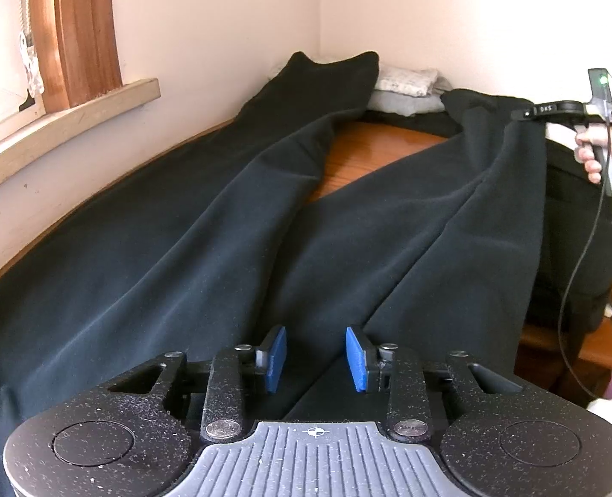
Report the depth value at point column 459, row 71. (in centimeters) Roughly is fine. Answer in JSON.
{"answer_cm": 61}

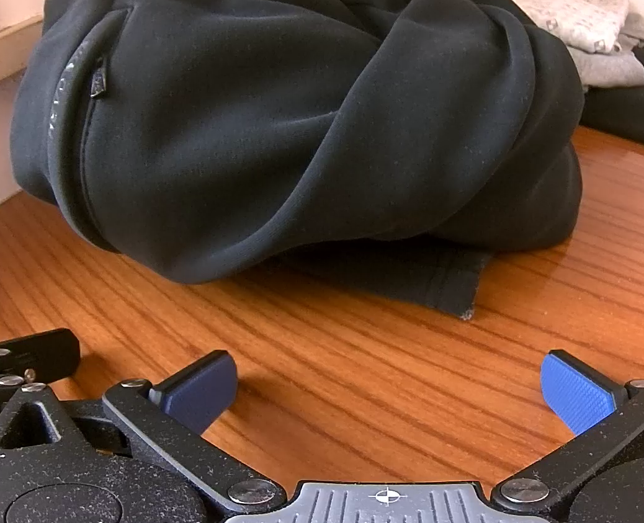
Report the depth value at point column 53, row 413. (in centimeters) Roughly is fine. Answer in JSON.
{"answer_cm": 7}

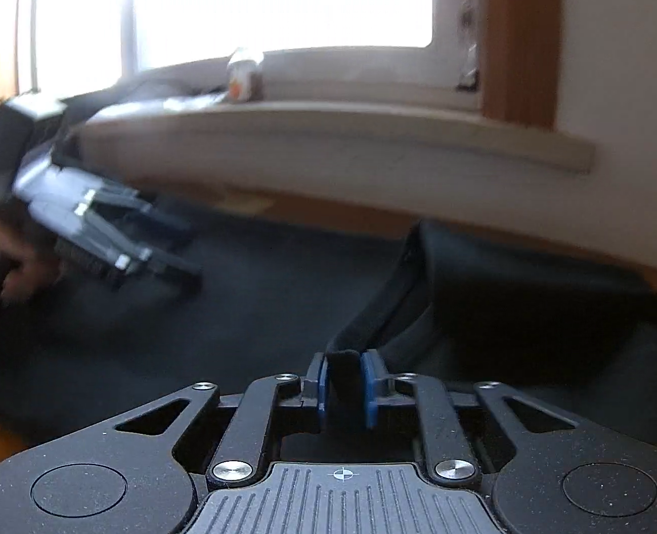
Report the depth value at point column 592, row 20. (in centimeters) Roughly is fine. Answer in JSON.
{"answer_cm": 23}

